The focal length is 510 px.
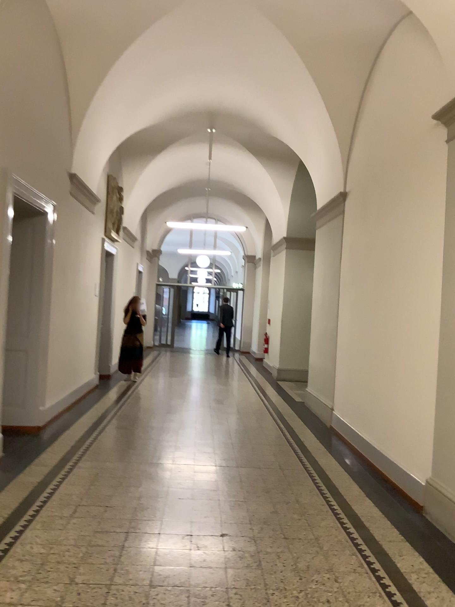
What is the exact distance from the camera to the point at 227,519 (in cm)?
345

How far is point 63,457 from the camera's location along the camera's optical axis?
14.8ft

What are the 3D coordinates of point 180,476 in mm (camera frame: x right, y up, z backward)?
(-404, -1460, -4219)

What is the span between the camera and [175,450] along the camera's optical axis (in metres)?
4.92

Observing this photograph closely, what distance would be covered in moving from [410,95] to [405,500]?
344 cm

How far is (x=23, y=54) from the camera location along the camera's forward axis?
4.50m

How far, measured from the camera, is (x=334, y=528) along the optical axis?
3402 mm

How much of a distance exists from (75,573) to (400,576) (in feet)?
5.85

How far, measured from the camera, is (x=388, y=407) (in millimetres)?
4637

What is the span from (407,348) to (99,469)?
2816mm

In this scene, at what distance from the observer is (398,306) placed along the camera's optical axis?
4.62 meters

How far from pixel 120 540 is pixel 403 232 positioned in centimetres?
339

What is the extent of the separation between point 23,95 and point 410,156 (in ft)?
11.3

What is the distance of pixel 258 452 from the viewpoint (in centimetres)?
499

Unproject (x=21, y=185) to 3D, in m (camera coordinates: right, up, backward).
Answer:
(-1.86, 1.05, -4.53)

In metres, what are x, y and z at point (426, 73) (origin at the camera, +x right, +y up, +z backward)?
(1.63, 1.88, -4.16)

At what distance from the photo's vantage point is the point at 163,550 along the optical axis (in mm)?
2979

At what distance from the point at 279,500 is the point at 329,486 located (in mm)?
568
